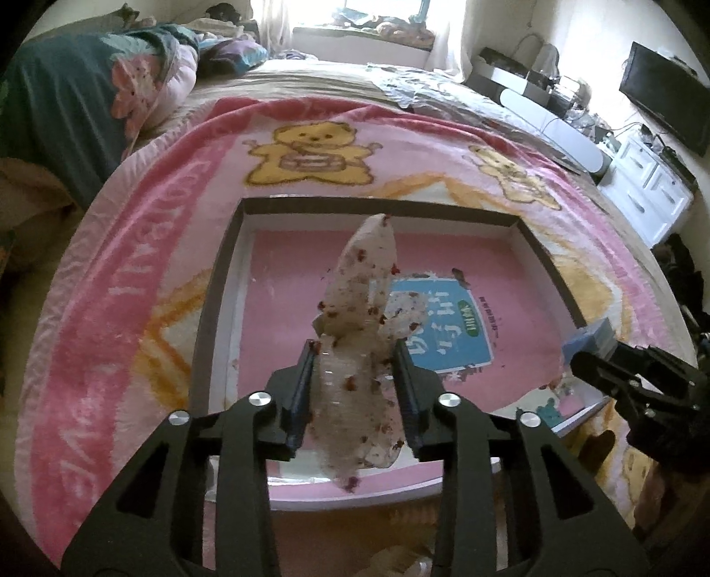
the spot at (522, 364) vs the spot at (305, 397) nearer: The spot at (305, 397)
the spot at (363, 279) / the spot at (282, 123) distance: 44.2 cm
the spot at (305, 397) ↔ the spot at (131, 191) distance: 35.1 cm
distance the spot at (495, 392) to the spot at (250, 306): 19.7 cm
depth of the spot at (363, 279): 10.0 cm
estimated depth of the spot at (495, 392): 17.6 cm
farther from camera (the spot at (250, 306) vs the spot at (282, 123)): The spot at (282, 123)
